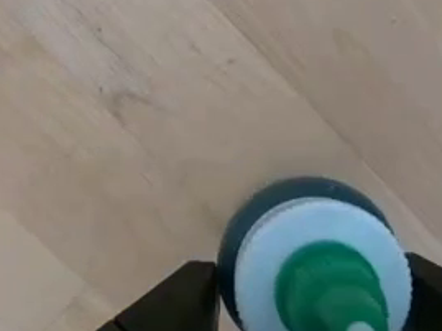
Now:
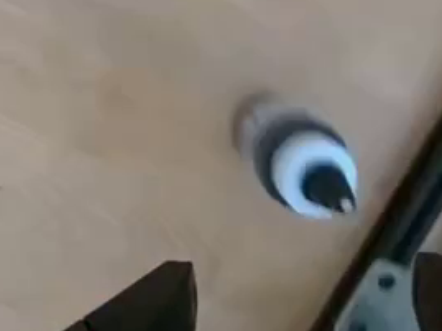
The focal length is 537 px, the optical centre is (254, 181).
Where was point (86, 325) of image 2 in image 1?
on the gripper
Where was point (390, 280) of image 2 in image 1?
out of view
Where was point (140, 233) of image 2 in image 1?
out of view
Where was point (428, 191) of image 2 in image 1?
out of view
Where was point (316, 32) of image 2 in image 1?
out of view
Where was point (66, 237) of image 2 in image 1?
out of view
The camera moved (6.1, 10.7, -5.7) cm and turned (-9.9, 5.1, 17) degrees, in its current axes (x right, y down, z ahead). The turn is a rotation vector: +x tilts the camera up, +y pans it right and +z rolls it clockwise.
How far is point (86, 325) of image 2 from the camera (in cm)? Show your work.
Match in image 1: it moves with the camera, so can't triangulate
Depth ≈ 7.3 cm
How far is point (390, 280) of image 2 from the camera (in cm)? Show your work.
Match in image 1: out of view, so can't triangulate
Depth ≈ 30.2 cm
